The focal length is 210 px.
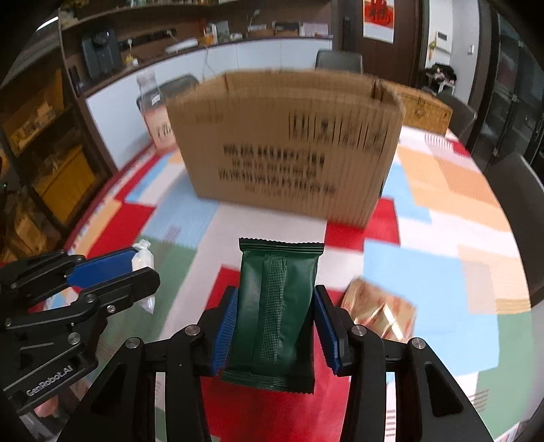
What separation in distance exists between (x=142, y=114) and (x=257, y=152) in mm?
324

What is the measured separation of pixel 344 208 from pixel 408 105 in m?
0.43

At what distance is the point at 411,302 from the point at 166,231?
30.9cm

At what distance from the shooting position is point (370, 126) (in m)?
0.14

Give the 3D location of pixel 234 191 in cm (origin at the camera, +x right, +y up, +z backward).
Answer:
(-4.9, 5.2, -25.0)

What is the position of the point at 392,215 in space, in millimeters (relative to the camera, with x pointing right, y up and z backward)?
(156, 26, -249)

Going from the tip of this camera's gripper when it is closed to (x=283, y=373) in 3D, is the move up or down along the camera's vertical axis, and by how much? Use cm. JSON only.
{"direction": "down", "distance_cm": 3.7}

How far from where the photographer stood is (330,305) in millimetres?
96

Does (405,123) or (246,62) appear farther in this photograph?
(246,62)

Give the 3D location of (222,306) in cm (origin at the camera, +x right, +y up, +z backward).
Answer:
(-2.6, -3.5, -9.6)

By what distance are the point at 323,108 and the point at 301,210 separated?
125mm

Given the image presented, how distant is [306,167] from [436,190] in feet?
0.86

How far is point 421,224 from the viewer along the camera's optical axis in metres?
0.23

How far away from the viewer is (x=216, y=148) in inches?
7.90

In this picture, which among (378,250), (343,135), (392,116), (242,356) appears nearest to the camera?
(242,356)

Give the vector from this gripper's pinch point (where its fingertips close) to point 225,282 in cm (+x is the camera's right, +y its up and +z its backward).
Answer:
(-5.3, -1.3, -8.0)

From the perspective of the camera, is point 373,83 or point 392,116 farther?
point 373,83

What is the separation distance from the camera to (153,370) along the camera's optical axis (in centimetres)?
6.0

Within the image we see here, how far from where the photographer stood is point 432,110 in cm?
36.6

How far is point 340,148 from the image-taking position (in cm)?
16.0

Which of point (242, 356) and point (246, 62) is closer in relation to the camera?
point (242, 356)

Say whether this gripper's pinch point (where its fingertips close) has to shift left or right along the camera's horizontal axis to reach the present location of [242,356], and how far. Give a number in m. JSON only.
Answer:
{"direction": "left", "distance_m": 0.019}

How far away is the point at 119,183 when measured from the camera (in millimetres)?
344

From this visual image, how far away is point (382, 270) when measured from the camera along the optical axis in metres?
0.20

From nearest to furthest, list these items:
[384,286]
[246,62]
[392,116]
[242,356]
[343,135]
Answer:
[242,356] → [392,116] → [343,135] → [384,286] → [246,62]

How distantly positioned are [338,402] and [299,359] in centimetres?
9.4

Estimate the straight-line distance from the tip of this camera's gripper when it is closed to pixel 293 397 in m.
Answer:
0.10
